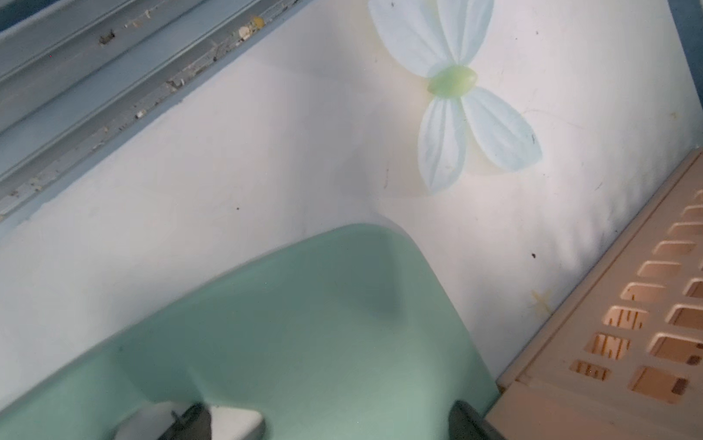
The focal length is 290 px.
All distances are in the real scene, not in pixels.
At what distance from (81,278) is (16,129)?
52 millimetres

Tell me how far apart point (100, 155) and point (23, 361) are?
2.41 inches

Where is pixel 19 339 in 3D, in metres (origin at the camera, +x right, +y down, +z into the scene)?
(-0.096, 0.032, 0.075)

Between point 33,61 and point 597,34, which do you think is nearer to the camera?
point 33,61

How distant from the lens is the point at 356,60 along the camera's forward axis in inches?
5.21

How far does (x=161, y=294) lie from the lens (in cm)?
9.1

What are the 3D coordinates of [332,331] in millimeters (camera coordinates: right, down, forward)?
(-8, 42, 115)

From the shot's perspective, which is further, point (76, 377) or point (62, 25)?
point (62, 25)

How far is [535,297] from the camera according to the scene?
17.4 centimetres

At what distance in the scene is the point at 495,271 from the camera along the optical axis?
16.1 cm

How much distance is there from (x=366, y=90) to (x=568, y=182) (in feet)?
0.47

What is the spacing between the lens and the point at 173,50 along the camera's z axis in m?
0.11

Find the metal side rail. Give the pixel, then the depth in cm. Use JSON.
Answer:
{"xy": [56, 76], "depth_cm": 9.5}

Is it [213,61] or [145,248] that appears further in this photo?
[213,61]

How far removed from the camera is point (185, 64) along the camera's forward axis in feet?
0.36

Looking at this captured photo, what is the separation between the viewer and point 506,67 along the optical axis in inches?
6.79

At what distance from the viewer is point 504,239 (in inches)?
6.51

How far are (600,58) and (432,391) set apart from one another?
0.23 metres
